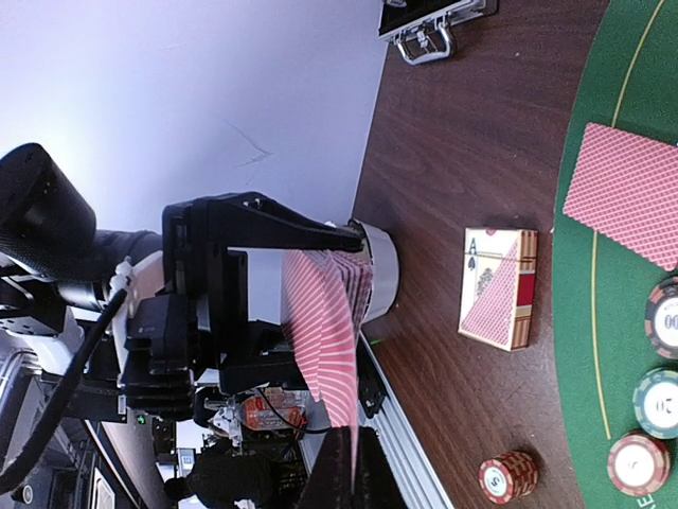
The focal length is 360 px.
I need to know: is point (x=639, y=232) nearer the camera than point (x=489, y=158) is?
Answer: Yes
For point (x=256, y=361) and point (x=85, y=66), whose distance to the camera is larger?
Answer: Point (x=85, y=66)
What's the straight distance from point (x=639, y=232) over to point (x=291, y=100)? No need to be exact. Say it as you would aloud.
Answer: Fifty centimetres
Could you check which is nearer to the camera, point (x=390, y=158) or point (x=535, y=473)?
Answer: Point (x=535, y=473)
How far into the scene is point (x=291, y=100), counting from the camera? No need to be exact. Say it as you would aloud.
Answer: Fifty-three centimetres
